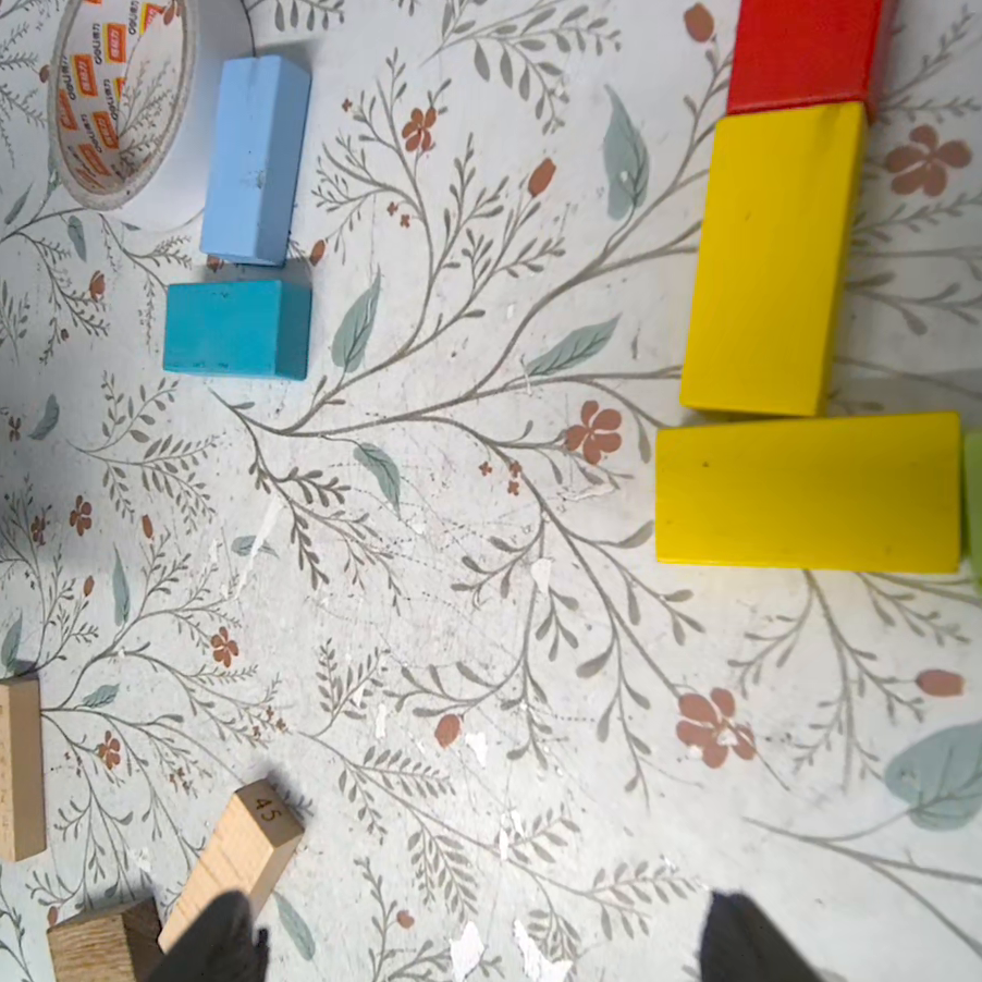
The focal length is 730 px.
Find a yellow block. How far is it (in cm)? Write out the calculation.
Pixel: (775, 232)
Endpoints: (700, 245), (844, 265)
Apparent span = √((844 − 700)² + (265 − 245)²) = 145 px
Real span ≈ 3.1 cm
Depth = focal length × real span ÷ apparent span = 730 × 3.1 ÷ 145 = 15.6 cm
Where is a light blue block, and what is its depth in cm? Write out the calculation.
Pixel: (260, 118)
Endpoints: (213, 153), (298, 165)
Apparent span = √((298 − 213)² + (165 − 153)²) = 86 px
Real span ≈ 3.1 cm
Depth = focal length × real span ÷ apparent span = 730 × 3.1 ÷ 86 = 26.3 cm
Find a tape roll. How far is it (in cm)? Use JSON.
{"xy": [151, 32], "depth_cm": 29.9}
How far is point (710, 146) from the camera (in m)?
0.183
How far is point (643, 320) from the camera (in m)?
0.192
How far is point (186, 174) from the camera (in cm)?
26.2
